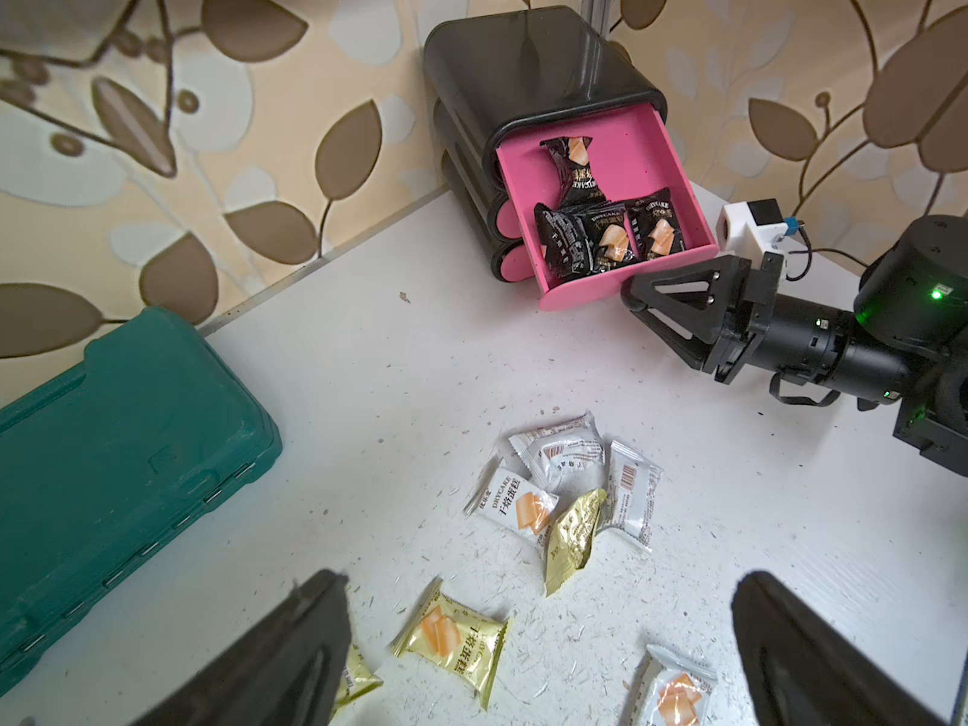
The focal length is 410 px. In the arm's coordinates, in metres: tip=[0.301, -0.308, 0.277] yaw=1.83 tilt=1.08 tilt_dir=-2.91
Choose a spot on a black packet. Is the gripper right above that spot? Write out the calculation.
Black packet: at (568, 147)
Where the gripper would land: (526, 642)
Offset right in the picture ≈ 0.026 m
Offset up in the picture ≈ 0.346 m
Picture right, in the arm's axes = (cos(yaw), sin(yaw)) = (cos(1.83), sin(1.83)) = (-0.256, 0.967)
Picture up, in the arm's axes = (-sin(yaw), cos(yaw)) = (-0.967, -0.256)
Move = offset right * picture right + offset up * picture up = 0.026 * (-0.256, 0.967) + 0.346 * (-0.967, -0.256) = (-0.341, -0.063) m
Goal = tip + move = (0.301, -0.308) + (-0.341, -0.063) = (-0.040, -0.371) m
Distance to move = sqrt((-0.341)^2 + (-0.063)^2) = 0.347 m
Lined up (within 0.02 m)? 0.347 >= 0.02, so no
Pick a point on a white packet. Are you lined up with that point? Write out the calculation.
White packet: at (673, 697)
Where the gripper would land: (526, 642)
Offset right in the picture ≈ 0.106 m
Offset up in the picture ≈ -0.031 m
Picture right, in the arm's axes = (cos(yaw), sin(yaw)) = (cos(1.83), sin(1.83)) = (-0.256, 0.967)
Picture up, in the arm's axes = (-sin(yaw), cos(yaw)) = (-0.967, -0.256)
Move = offset right * picture right + offset up * picture up = 0.106 * (-0.256, 0.967) + (-0.031) * (-0.967, -0.256) = (0.003, 0.110) m
Goal = tip + move = (0.301, -0.308) + (0.003, 0.110) = (0.304, -0.198) m
Distance to move = sqrt(0.003^2 + 0.110^2) = 0.110 m
Lined up (within 0.02 m)? 0.110 >= 0.02, so no
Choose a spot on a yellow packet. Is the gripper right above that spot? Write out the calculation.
Yellow packet: at (447, 633)
Where the gripper would land: (526, 642)
Offset right in the picture ≈ -0.058 m
Offset up in the picture ≈ 0.004 m
Picture right, in the arm's axes = (cos(yaw), sin(yaw)) = (cos(1.83), sin(1.83)) = (-0.256, 0.967)
Picture up, in the arm's axes = (-sin(yaw), cos(yaw)) = (-0.967, -0.256)
Move = offset right * picture right + offset up * picture up = -0.058 * (-0.256, 0.967) + 0.004 * (-0.967, -0.256) = (0.011, -0.057) m
Goal = tip + move = (0.301, -0.308) + (0.011, -0.057) = (0.312, -0.365) m
Distance to move = sqrt(0.011^2 + (-0.057)^2) = 0.058 m
Lined up (within 0.02 m)? 0.058 >= 0.02, so no
